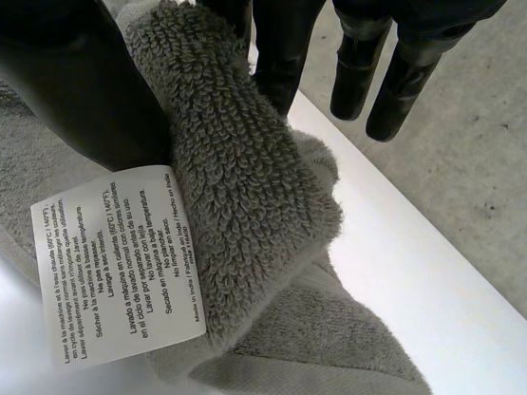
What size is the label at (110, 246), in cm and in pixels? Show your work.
Physical span ≈ 4.8 cm
Opposite edges: (97, 178), (132, 354)
Apparent span = √((132 − 97)² + (354 − 178)²) = 179 px
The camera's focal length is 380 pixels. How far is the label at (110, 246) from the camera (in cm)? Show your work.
Depth = focal length × physical span / apparent span = 380 × 4.8 / 179 = 10.2 cm
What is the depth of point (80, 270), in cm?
10.1
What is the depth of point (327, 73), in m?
0.703
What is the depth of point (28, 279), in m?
0.173
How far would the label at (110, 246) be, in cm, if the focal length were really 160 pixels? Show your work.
Depth = focal length × physical span / apparent span = 160 × 4.8 / 179 = 4.3 cm
